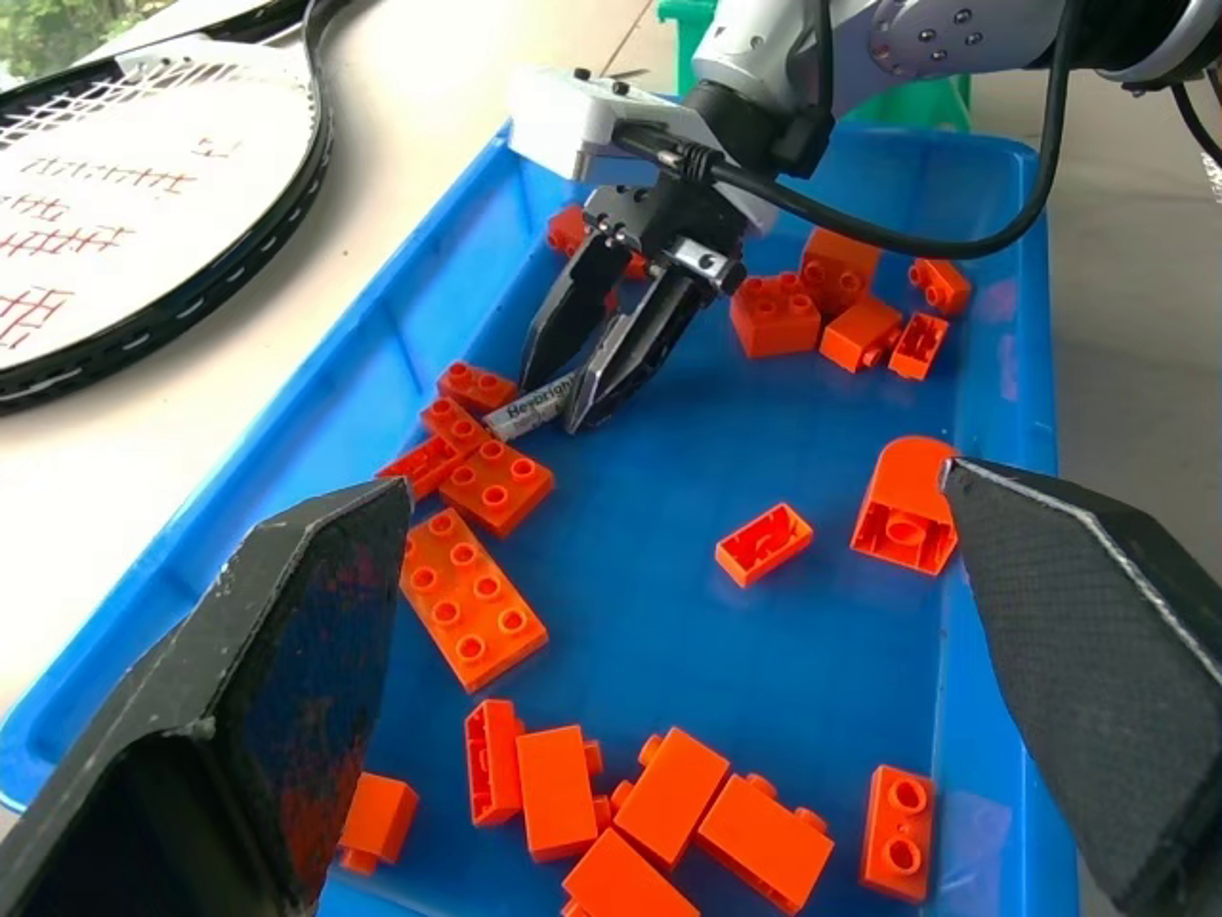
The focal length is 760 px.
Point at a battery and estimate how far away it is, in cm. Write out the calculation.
Location: (526, 407)
Edges: (491, 431), (571, 391)
Span in the image = √((571 - 491)² + (431 - 391)²) = 89 px
Physical span ≈ 3.5 cm
Distance from the camera = focal length × physical span / span in the image = 760 × 3.5 / 89 = 29.9 cm
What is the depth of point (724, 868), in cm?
19.4
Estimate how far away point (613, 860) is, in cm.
18.4
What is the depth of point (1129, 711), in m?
0.064
